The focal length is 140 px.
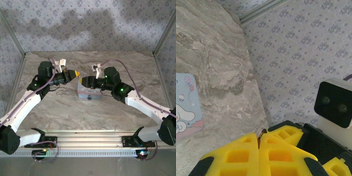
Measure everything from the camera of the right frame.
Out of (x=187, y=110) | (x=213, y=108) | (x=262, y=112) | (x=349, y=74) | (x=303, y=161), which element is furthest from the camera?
(x=262, y=112)

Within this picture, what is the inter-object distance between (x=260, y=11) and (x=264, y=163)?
2.785ft

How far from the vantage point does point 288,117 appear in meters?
0.751

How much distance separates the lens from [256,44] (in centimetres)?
81.2

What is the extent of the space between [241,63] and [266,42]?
0.199m

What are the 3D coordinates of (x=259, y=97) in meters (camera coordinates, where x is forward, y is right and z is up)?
(0.797, -0.024, -0.050)

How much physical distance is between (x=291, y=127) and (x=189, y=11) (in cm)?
51.4

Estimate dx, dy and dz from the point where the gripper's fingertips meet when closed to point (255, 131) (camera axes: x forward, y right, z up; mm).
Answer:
(571, -34, -168)

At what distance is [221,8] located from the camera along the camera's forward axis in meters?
0.651

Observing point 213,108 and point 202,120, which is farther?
point 213,108

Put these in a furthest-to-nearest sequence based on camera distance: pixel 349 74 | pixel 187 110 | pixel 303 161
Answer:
1. pixel 349 74
2. pixel 187 110
3. pixel 303 161

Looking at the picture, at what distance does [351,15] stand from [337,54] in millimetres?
166

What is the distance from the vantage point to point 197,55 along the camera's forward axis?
1.477ft

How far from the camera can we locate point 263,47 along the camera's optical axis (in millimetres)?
796

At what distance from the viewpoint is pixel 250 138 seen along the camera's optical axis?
0.270 ft

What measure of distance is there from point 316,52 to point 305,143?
24.57 inches

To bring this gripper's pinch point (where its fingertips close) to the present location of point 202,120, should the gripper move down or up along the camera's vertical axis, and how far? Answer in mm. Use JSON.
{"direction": "down", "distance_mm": 40}

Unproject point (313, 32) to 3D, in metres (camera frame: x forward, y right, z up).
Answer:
(0.696, 0.233, 0.262)

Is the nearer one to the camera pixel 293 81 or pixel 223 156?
pixel 223 156

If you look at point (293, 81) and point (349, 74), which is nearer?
point (349, 74)

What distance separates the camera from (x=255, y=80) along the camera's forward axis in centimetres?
79.9

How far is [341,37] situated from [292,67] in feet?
0.800

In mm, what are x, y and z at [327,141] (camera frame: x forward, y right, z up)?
(135, 58, -49)

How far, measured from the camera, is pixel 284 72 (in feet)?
2.479

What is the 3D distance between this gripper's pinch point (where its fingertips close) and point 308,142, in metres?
0.075

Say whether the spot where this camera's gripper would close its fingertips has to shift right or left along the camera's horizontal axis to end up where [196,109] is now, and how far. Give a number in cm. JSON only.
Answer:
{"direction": "left", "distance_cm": 14.7}

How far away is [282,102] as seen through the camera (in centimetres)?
76.3
